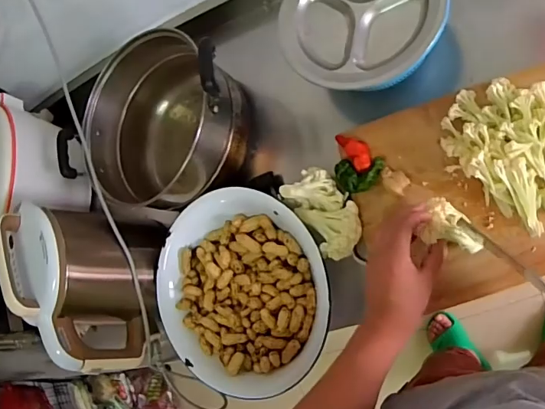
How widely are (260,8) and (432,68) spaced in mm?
307

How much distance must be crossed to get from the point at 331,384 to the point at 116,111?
1.680ft

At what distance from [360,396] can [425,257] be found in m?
0.17

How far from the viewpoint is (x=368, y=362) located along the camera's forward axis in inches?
17.45

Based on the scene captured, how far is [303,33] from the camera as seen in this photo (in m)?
0.60

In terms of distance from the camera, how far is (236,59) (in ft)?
2.65

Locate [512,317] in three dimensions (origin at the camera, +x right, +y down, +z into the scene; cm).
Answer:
(61.8, 31.8, 112.4)

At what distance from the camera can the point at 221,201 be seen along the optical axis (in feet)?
2.15

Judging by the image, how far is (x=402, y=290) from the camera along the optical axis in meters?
0.46

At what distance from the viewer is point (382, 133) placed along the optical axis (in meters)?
0.59

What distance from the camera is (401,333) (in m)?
0.45

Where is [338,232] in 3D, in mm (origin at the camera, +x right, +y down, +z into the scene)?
(79, 34, 565)

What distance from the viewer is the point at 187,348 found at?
658mm

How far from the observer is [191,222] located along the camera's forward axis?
0.67 m

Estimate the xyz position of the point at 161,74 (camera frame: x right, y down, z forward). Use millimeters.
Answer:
(-200, -204, 765)
